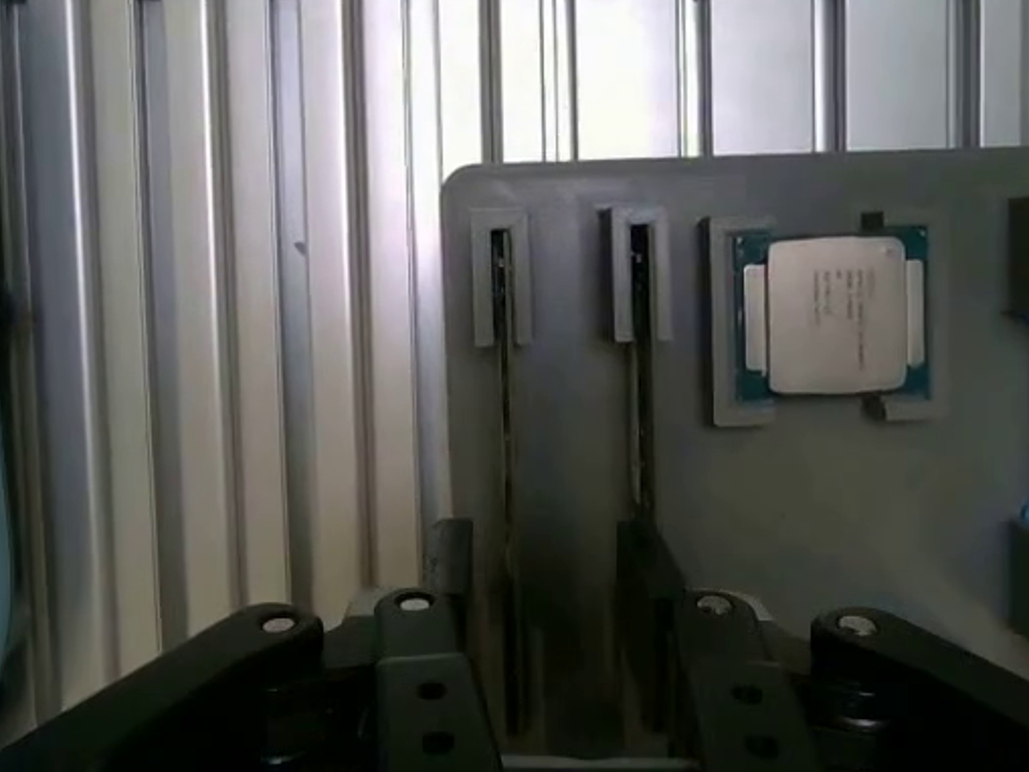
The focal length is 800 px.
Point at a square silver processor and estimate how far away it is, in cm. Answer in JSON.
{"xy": [839, 326], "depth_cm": 21.3}
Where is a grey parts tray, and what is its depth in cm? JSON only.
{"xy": [880, 502], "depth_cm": 22.9}
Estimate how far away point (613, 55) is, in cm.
23.2
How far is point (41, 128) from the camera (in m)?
0.23
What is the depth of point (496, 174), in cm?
22.7
